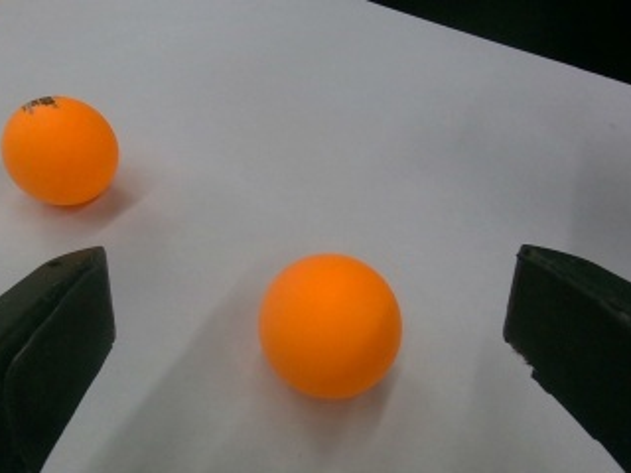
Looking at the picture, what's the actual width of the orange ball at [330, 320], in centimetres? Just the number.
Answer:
3.8
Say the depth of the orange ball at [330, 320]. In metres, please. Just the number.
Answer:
0.105
